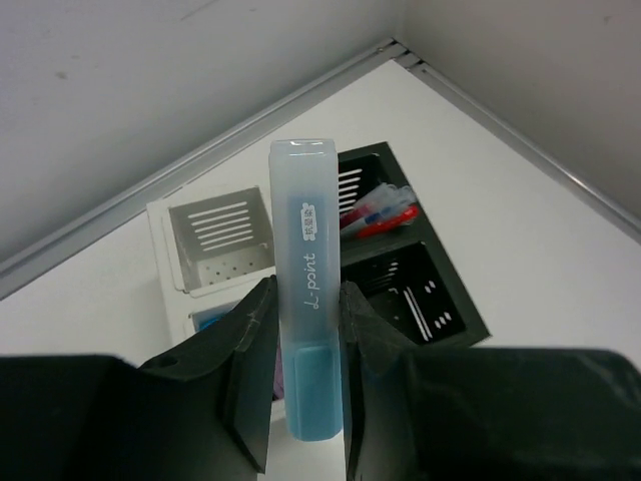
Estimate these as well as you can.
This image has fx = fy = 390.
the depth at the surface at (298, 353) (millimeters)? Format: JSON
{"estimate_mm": 142}
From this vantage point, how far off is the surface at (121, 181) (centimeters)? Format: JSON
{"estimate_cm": 49.1}
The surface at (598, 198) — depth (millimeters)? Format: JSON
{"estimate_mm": 511}
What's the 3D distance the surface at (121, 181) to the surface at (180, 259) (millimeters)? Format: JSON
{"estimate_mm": 258}
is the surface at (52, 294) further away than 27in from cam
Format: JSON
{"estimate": false}
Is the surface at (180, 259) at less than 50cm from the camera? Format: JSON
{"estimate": true}
